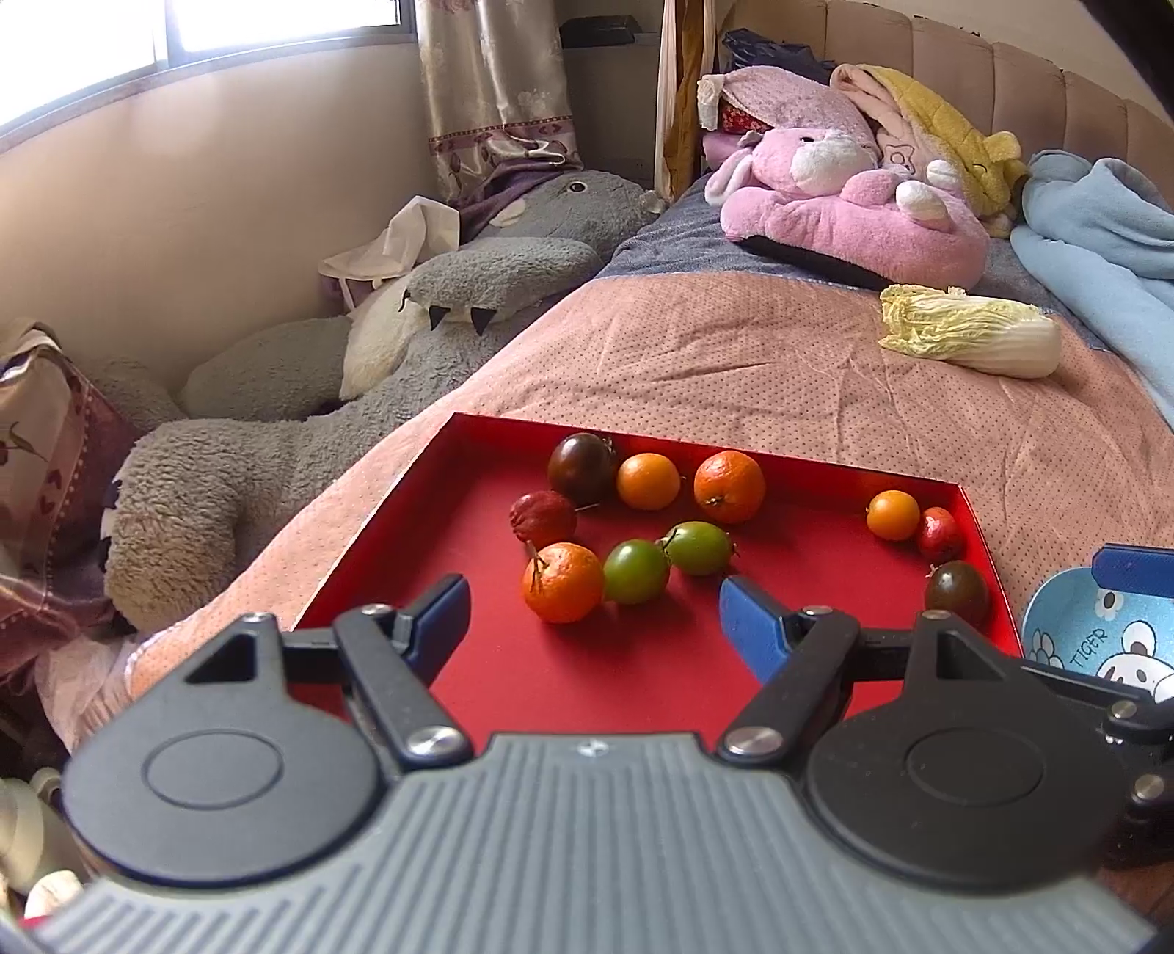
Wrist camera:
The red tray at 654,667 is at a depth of 24 centimetres.
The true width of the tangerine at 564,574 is 4 centimetres.
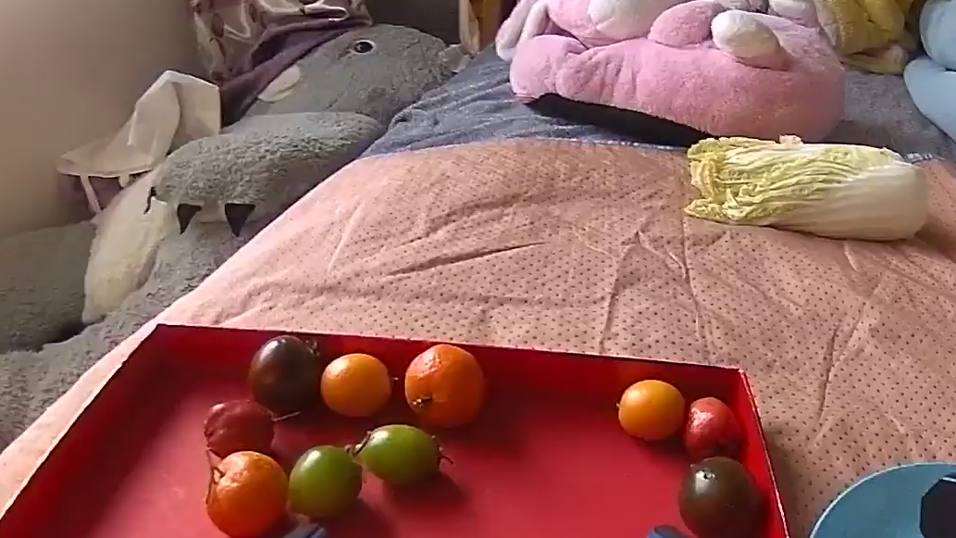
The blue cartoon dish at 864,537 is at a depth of 28 centimetres.
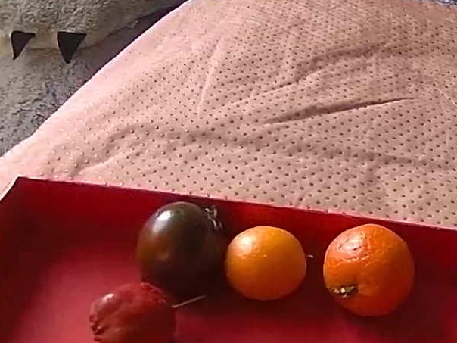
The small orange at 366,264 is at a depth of 23 centimetres.
